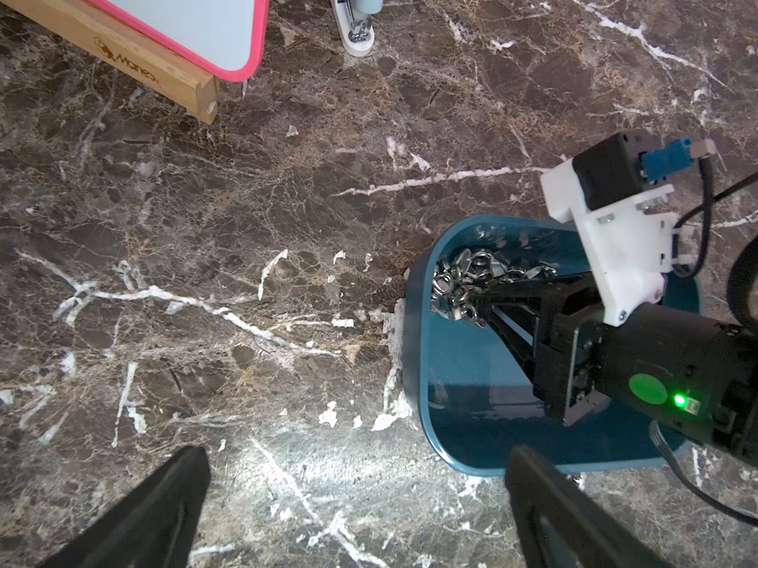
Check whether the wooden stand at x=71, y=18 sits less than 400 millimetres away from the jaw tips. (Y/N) Y
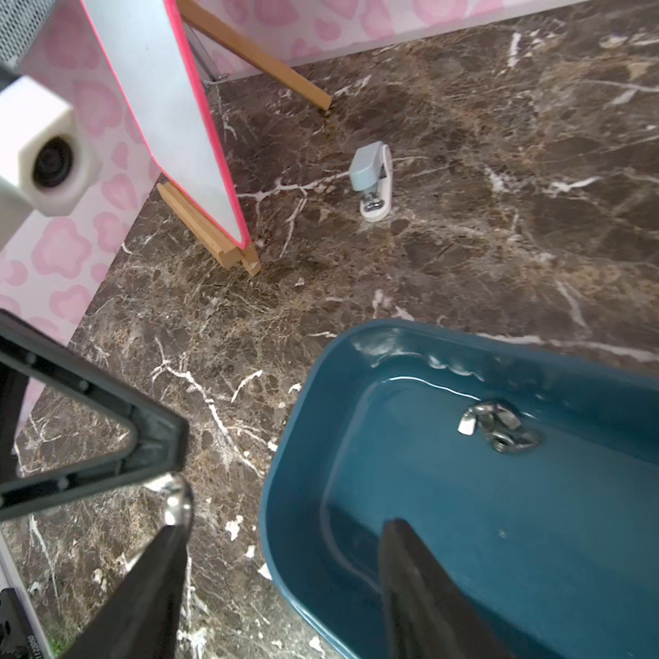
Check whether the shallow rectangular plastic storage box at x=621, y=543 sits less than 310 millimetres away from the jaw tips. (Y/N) Y
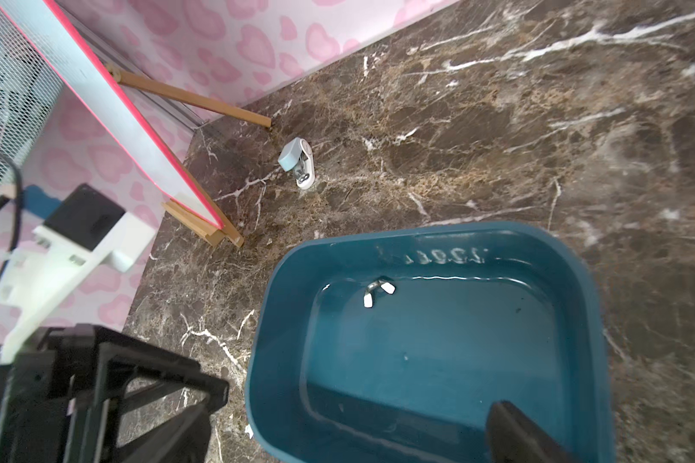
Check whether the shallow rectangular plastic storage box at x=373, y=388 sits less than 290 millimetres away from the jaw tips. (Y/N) Y
